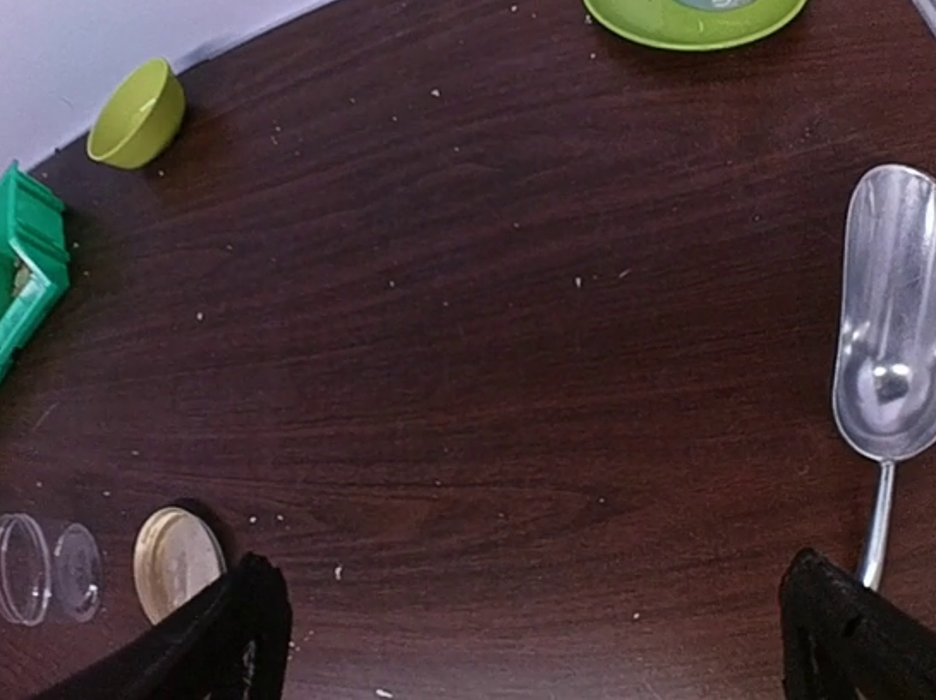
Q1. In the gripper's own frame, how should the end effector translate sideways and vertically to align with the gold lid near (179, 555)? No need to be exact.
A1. left by 22 cm / down by 19 cm

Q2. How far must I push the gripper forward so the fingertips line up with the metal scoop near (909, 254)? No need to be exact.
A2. around 12 cm

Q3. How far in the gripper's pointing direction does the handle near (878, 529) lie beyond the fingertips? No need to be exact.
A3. around 8 cm

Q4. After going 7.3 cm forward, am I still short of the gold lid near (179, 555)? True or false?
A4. true

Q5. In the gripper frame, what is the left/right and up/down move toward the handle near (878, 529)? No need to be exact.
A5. right by 14 cm / down by 8 cm

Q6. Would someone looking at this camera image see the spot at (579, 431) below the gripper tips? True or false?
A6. false

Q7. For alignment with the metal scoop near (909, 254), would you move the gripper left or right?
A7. right

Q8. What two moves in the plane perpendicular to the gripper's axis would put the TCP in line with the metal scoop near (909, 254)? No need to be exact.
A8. right by 15 cm / up by 2 cm

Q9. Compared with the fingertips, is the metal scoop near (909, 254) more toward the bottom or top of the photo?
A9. top

